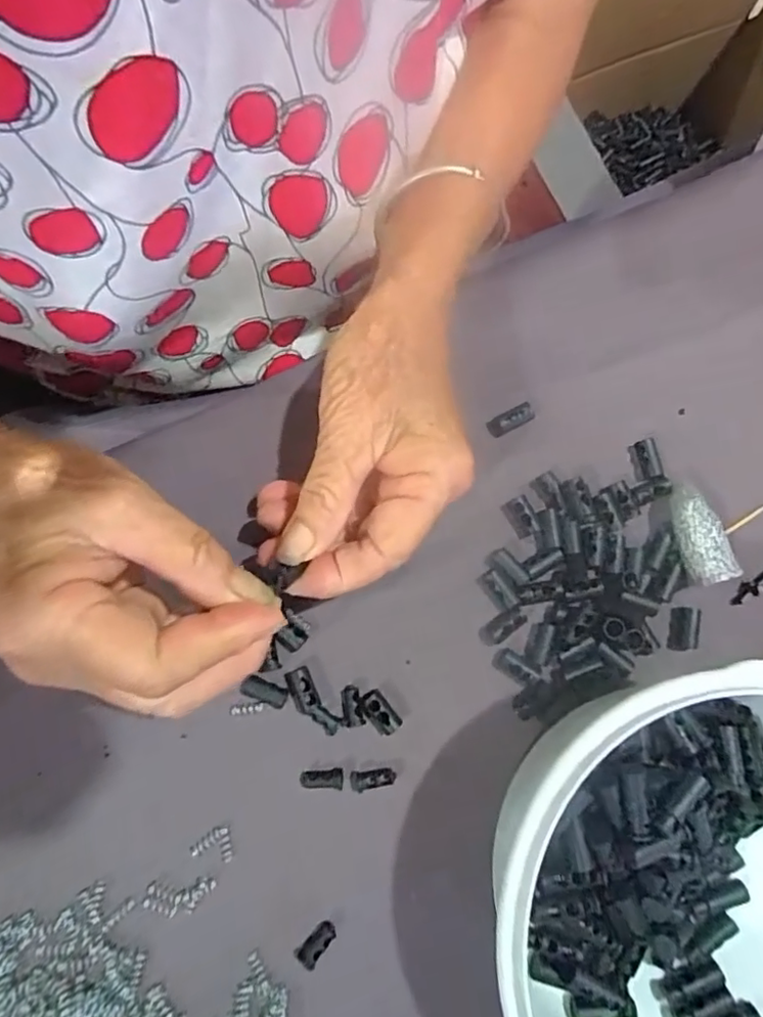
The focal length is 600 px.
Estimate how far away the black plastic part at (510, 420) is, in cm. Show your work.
Edges: (488, 431), (533, 409)
Real size ≈ 2.4 cm
Size in pixels = √((533 - 488)² + (431 - 409)²) = 50 px
Distance = focal length · real size / size in pixels = 600 · 2.4 / 50 = 28.8 cm
